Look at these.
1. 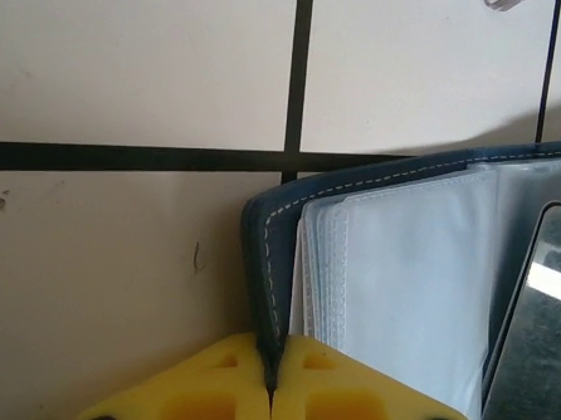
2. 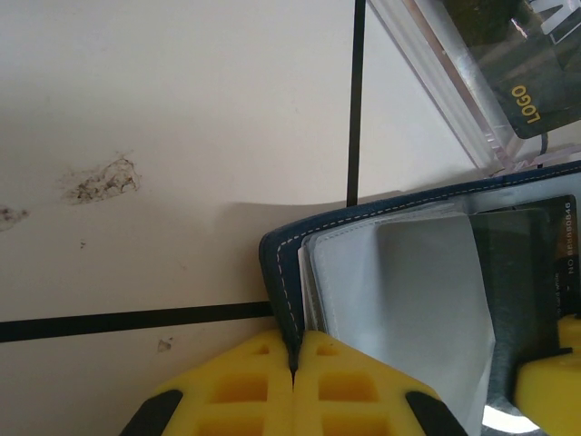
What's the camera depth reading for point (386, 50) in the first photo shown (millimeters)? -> 108 mm
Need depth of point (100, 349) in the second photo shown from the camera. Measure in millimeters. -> 76 mm
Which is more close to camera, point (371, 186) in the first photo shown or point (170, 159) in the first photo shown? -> point (170, 159) in the first photo shown
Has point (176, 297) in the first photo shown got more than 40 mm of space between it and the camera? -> yes
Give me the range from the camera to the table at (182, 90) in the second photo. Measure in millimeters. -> 82 mm
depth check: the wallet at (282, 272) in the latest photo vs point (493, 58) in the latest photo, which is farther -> point (493, 58) in the latest photo
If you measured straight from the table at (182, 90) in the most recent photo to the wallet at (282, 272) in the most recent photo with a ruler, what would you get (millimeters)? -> 48 mm
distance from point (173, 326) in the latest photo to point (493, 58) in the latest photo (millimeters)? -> 125 mm
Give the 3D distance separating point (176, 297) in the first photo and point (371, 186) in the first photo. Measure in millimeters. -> 46 mm
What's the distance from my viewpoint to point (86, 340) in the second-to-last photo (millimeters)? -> 79 mm
